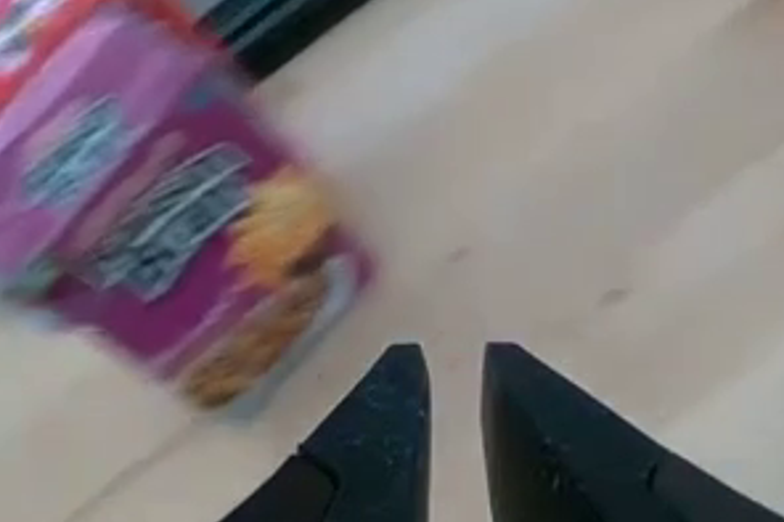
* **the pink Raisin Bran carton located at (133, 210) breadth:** 7.1 cm.
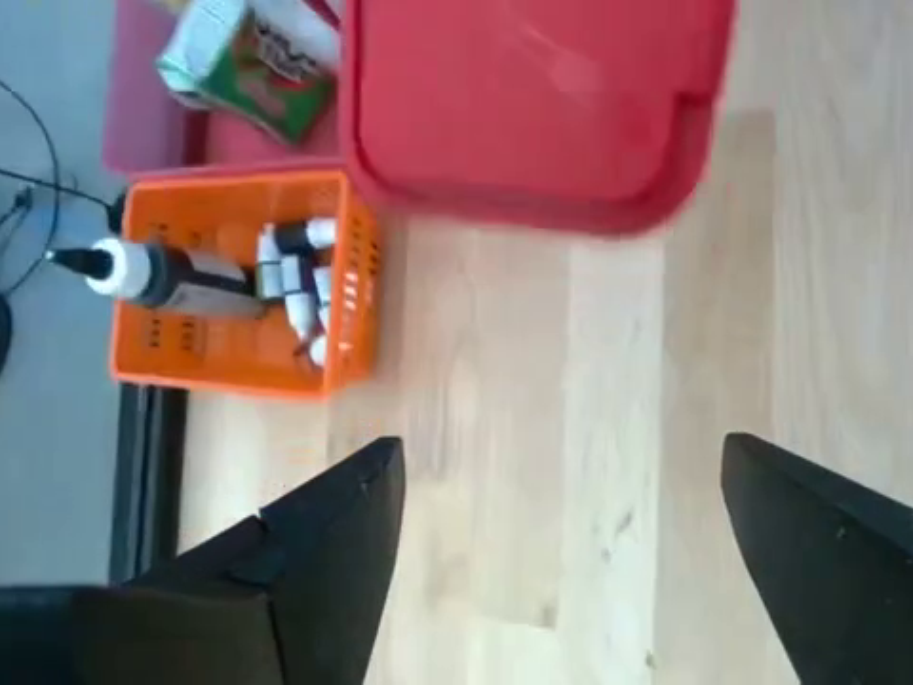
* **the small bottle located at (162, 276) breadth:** 3.2 cm.
